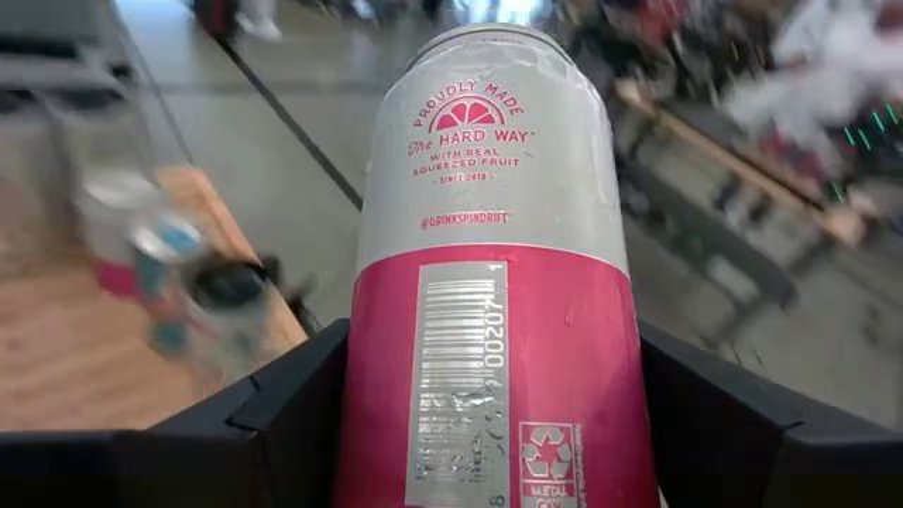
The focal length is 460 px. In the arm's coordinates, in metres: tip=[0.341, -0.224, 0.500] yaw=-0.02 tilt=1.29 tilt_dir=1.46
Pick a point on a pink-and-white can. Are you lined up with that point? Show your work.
Pink-and-white can: pixel (486, 212)
Spot straight below the gripper: (492, 333)
Error right in the picture ≈ -0.015 m
Error up in the picture ≈ -0.001 m
Picture right, in the arm's axes = (cos(yaw), sin(yaw)) = (cos(-0.02), sin(-0.02)) = (1.000, -0.020)
Picture up, in the arm's axes = (-sin(yaw), cos(yaw)) = (0.020, 1.000)
Move = error right × picture right + error up × picture up = -0.015 × (1.000, -0.020) + (-0.001) × (0.020, 1.000) = (-0.015, -0.001) m
Goal = tip + move = (0.341, -0.224) + (-0.015, -0.001) = (0.326, -0.225) m
Length of the move = √((-0.015)² + (-0.001)²) = 0.015 m
Lined up (within 0.02 m)? 0.015 < 0.02, so yes
